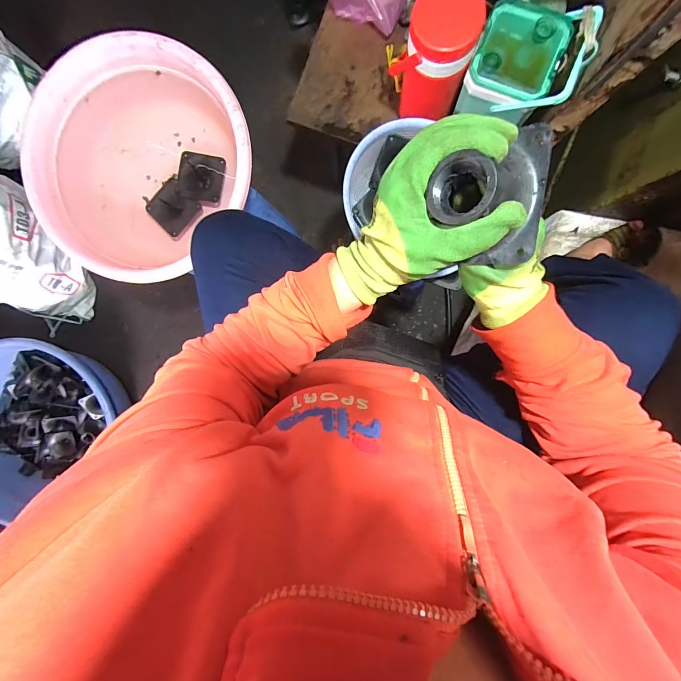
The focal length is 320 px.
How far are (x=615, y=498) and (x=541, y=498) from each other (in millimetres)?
91

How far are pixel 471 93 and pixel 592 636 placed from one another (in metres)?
0.66

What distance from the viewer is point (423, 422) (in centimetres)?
24.6

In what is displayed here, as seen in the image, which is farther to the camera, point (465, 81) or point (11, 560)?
point (465, 81)

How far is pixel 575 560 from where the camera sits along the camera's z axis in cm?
16.8

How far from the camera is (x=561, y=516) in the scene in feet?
0.65

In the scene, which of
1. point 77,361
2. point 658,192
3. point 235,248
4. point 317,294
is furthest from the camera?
point 77,361

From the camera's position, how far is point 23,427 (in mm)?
1115

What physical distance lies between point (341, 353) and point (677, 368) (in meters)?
0.41

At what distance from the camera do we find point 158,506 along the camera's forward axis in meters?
0.14

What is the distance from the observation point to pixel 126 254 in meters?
0.66

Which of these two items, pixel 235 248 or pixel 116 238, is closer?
pixel 235 248

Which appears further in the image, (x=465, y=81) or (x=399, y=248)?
(x=465, y=81)

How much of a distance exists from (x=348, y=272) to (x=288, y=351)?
0.303 feet

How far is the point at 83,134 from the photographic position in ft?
2.09

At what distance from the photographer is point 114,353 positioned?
123.6 centimetres

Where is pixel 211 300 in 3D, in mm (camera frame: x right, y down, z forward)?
(-193, -61, 473)

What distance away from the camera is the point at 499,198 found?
213 mm

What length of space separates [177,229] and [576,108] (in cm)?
73.2

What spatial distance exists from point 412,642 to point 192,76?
81.1cm

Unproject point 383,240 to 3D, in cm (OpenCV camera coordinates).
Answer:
(3.2, -7.5, 23.6)

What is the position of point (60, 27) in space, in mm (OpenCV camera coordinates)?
(-1173, -1308, 1322)

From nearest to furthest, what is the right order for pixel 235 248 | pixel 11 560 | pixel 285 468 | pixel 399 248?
1. pixel 11 560
2. pixel 285 468
3. pixel 399 248
4. pixel 235 248
